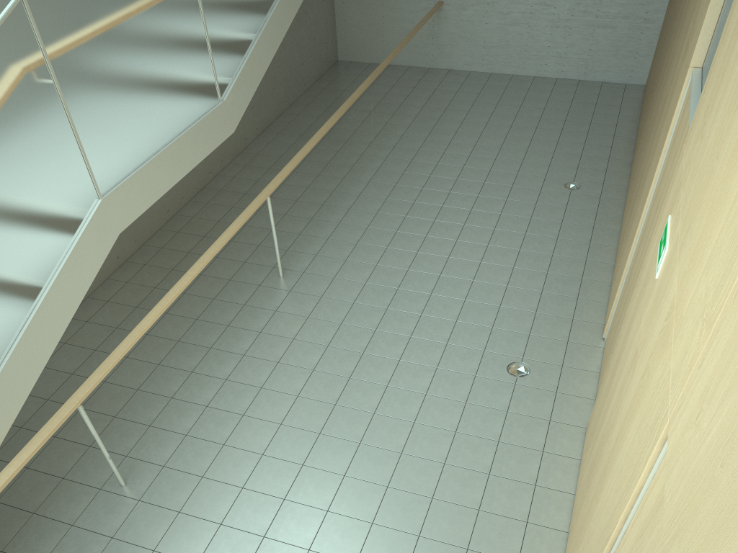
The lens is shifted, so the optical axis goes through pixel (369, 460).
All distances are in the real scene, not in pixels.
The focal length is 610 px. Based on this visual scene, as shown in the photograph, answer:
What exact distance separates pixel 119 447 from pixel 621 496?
3646 millimetres

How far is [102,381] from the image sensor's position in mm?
5084

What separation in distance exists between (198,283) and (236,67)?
6.30ft

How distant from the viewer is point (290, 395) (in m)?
4.89

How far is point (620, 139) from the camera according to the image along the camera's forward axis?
25.0 ft

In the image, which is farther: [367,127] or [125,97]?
[367,127]

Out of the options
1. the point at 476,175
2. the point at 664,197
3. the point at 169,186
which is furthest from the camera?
the point at 476,175

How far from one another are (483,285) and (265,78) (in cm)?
464

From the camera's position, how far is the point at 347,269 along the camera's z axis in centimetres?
601

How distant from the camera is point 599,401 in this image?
13.3 feet

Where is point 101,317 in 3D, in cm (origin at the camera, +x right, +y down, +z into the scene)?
(-247, -131, 566)

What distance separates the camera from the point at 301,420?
15.5 feet

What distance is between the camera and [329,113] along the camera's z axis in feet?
27.8

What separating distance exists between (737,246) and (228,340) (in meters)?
4.44

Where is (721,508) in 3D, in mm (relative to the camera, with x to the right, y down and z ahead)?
(675, 94, 1174)

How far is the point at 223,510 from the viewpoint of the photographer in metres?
4.20

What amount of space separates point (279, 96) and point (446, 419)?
6242mm

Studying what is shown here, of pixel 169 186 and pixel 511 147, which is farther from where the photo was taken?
pixel 511 147

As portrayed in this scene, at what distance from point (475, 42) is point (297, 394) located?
729 cm

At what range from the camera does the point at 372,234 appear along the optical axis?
6.41 metres

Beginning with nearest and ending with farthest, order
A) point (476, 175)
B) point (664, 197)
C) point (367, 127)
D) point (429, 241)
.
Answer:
point (664, 197)
point (429, 241)
point (476, 175)
point (367, 127)

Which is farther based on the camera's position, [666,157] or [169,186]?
[169,186]

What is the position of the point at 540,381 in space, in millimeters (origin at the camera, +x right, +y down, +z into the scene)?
(1368, -627, 4895)
